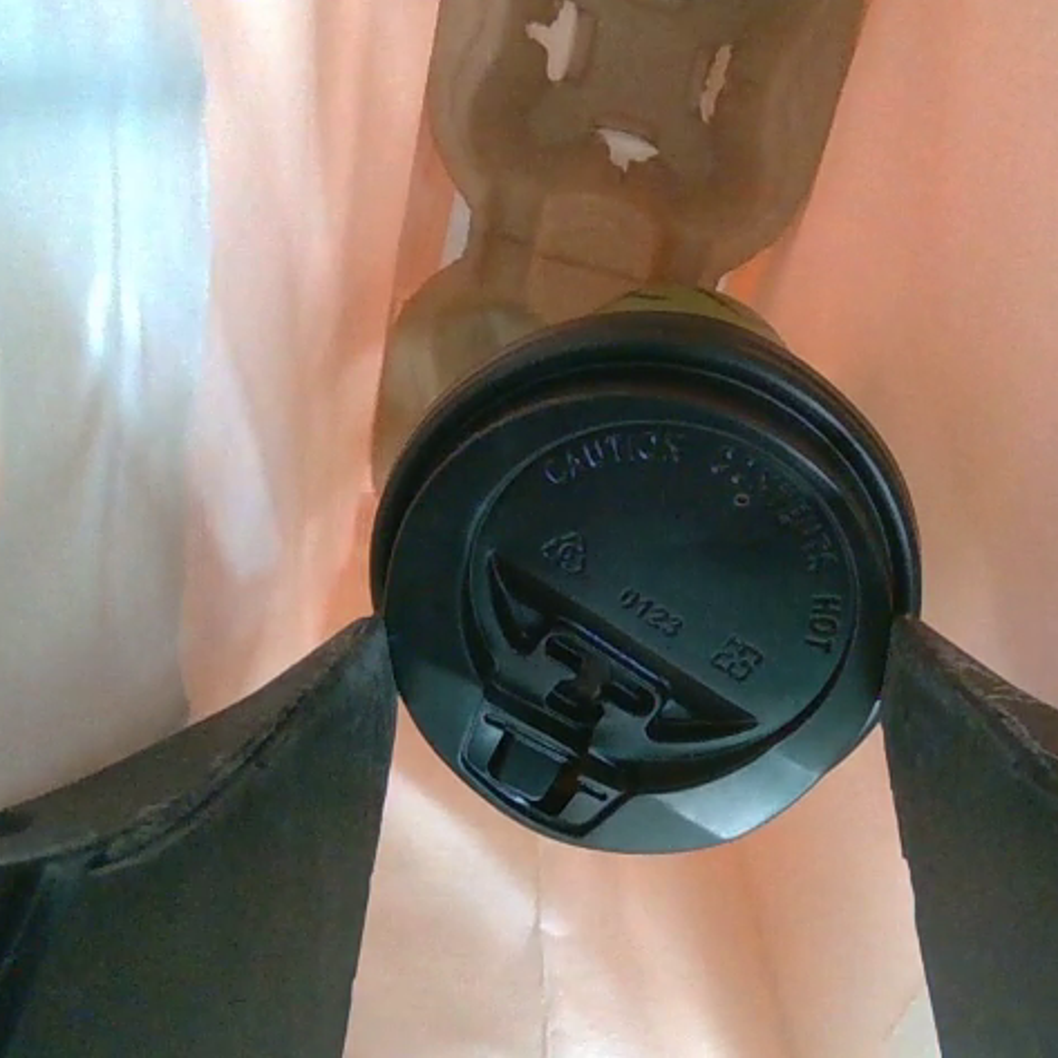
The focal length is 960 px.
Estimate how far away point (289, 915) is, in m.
0.099
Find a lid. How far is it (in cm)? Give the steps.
Location: (645, 549)
Opposite edges: (470, 379), (817, 776)
Apparent size = √((817 - 470)² + (776 - 379)²) = 527 px
Actual size ≈ 8.1 cm
Distance = focal length · actual size / apparent size = 960 · 8.1 / 527 = 14.8 cm
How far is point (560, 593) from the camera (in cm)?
14.8
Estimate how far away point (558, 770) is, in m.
0.154
